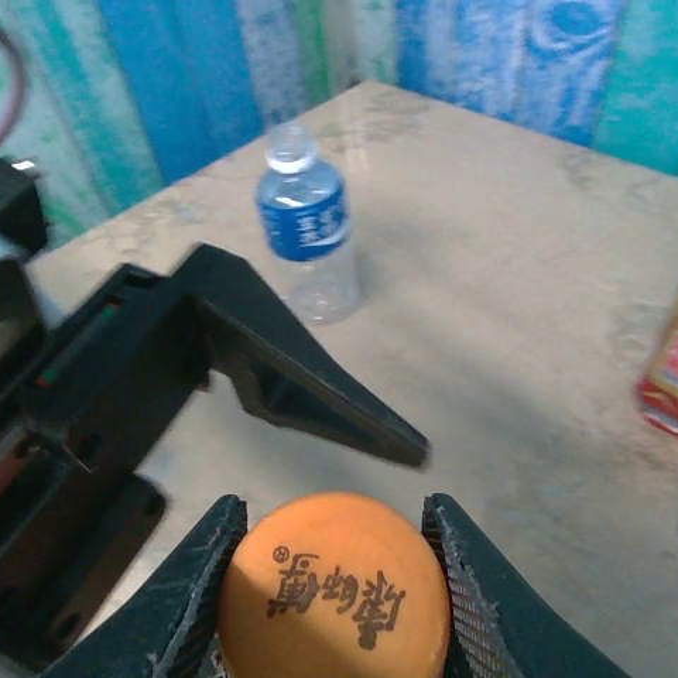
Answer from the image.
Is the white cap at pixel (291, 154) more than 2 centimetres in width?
yes

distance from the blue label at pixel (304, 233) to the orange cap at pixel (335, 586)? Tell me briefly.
The distance is about 32.9 centimetres.

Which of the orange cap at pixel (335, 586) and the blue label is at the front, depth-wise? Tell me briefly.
That would be the orange cap.

